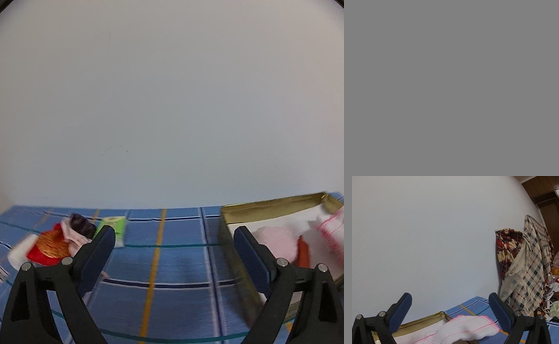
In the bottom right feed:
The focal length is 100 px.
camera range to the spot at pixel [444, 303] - 345 mm
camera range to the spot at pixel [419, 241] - 319 mm
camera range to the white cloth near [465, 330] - 142 mm
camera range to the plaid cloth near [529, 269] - 411 mm
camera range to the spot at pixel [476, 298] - 394 mm
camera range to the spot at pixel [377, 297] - 232 mm
